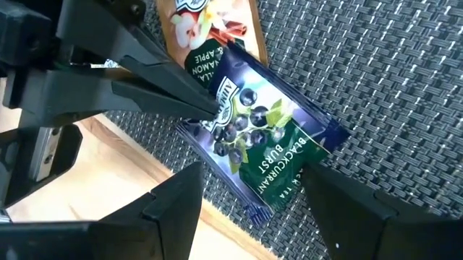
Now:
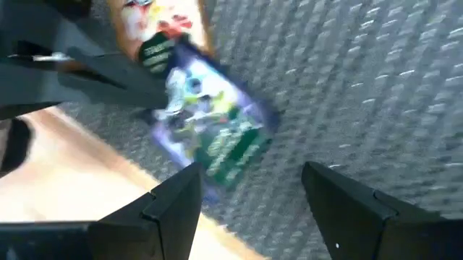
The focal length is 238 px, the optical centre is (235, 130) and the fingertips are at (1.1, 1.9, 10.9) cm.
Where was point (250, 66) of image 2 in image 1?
[309, 78]
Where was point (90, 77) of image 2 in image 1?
[142, 85]
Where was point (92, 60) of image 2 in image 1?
[144, 68]
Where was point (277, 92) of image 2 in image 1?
[341, 106]
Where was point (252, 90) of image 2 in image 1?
[310, 101]
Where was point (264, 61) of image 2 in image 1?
[326, 71]
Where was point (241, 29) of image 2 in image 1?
[301, 35]
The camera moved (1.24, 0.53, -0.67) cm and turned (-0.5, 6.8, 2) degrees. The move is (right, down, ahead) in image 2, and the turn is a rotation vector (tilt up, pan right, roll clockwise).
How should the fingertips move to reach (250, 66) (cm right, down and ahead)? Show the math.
Same point in image 1: (309, 78)
Lens distortion: small
Corrected for the turn = (309, 78) rotated by (0.5, -6.8, -2) degrees = (277, 75)
Parallax in x = 277 − 250 = 27 px
Pixels from centre = 277 − 235 = 42 px
Depth = (focal length × move right − pixels from centre × move ahead) ÷ parallax = (238 × 1.24 − 42 × (-0.67)) ÷ 27 = (295.12 − (-28.14)) ÷ 27 = 323.26 ÷ 27 = 12.0 cm
Right of the camera = (x − centre x) × depth ÷ focal length = (250 − 235) × 12.0 ÷ 238 = 0.8 cm
Down from the camera = (y − centre y) × depth ÷ focal length = (66 − 130) × 12.0 ÷ 238 = -3.2 cm
Offset = (right, down, depth) − fingertips = (0.8, -3.2, 12.0) − (1.1, 1.9, 10.9) = (-0.3, -5.1, 1.1) cm
Would the fingertips close on that exact spot? no
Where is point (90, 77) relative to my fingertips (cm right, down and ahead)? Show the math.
Same point in image 1: (142, 85)
Lens distortion: small
Corrected for the turn = (142, 85) rotated by (0.5, -6.8, -2) degrees = (106, 84)
Parallax in x = 106 − 90 = 16 px
Pixels from centre = 106 − 235 = -129 px
Depth = (focal length × move right − pixels from centre × move ahead) ÷ parallax = (238 × 1.24 − (-129) × (-0.67)) ÷ 16 = (295.12 − 86.43) ÷ 16 = 208.69 ÷ 16 = 13.0 cm
Right of the camera = (x − centre x) × depth ÷ focal length = (90 − 235) × 13.0 ÷ 238 = -7.9 cm
Down from the camera = (y − centre y) × depth ÷ focal length = (77 − 130) × 13.0 ÷ 238 = -2.9 cm
Offset = (right, down, depth) − fingertips = (-7.9, -2.9, 13.0) − (1.1, 1.9, 10.9) = (-9.0, -4.8, 2.1) cm
Would the fingertips close on that exact spot? no
